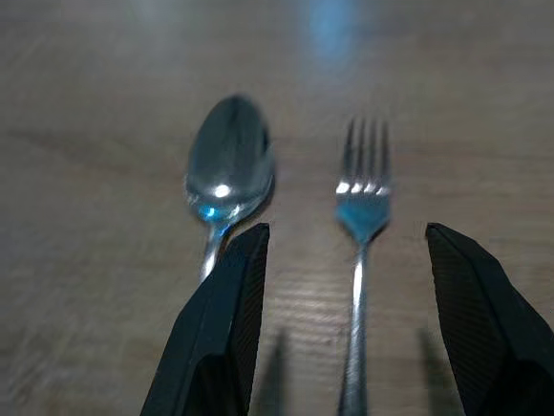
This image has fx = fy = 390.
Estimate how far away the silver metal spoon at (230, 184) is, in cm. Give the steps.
Physical span ≈ 3.6 cm
Endpoints: (185, 193), (274, 177)
Apparent span = √((274 - 185)² + (193 - 177)²) = 90 px
Depth = focal length × physical span / apparent span = 390 × 3.6 / 90 = 15.6 cm
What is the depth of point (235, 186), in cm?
15.3
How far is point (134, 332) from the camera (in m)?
0.129
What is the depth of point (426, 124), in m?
0.181
